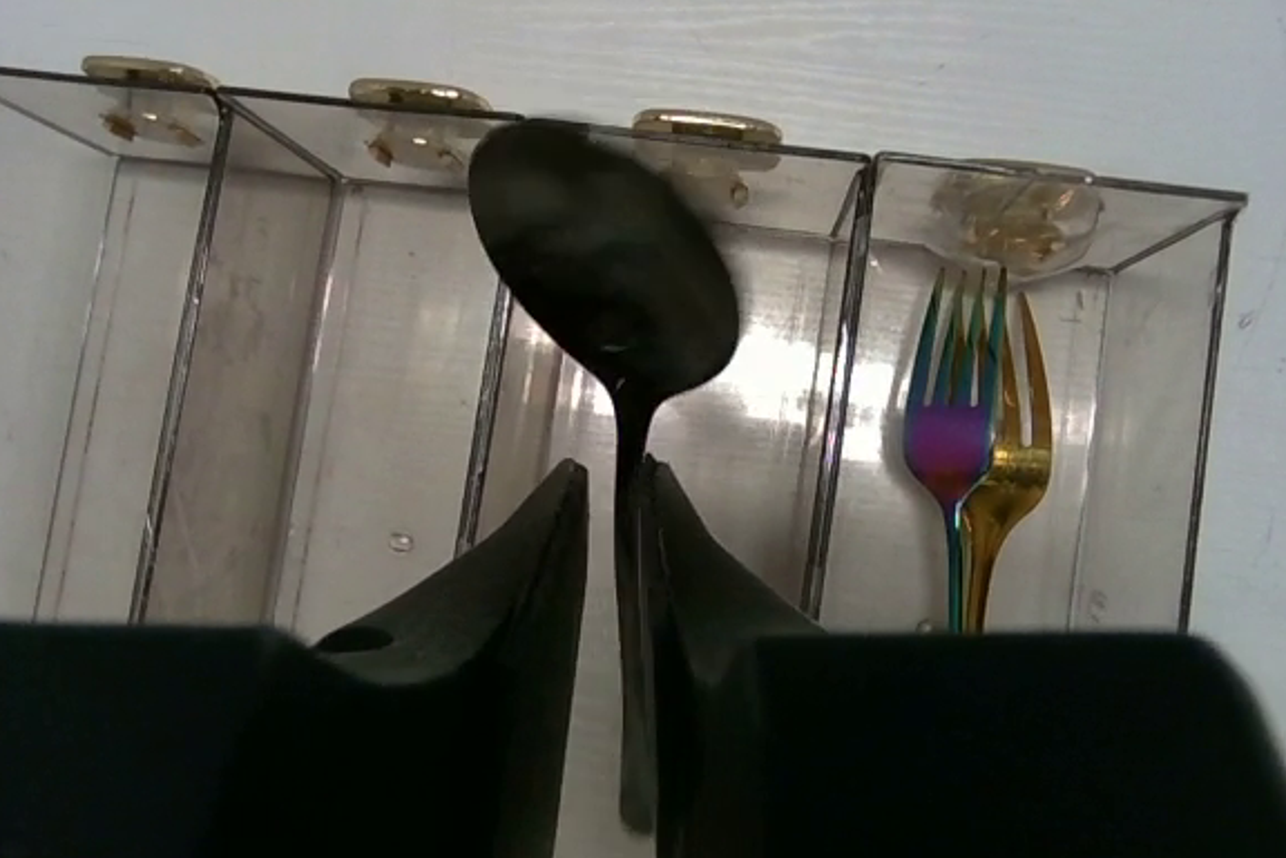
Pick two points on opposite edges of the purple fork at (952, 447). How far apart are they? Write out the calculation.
Physical size ~ 2.1 cm
Edges: (906, 443), (990, 452)
Size in the image = sqrt((990 - 906)**2 + (452 - 443)**2) = 84 px
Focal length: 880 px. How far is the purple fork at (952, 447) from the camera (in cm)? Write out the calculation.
Depth = focal length * physical size / size in the image = 880 * 2.1 / 84 = 22.0 cm
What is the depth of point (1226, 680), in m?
0.034
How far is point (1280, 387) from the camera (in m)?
0.241
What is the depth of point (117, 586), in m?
0.273
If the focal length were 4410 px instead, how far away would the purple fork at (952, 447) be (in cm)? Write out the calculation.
Depth = focal length * physical size / size in the image = 4410 * 2.1 / 84 = 110.2 cm
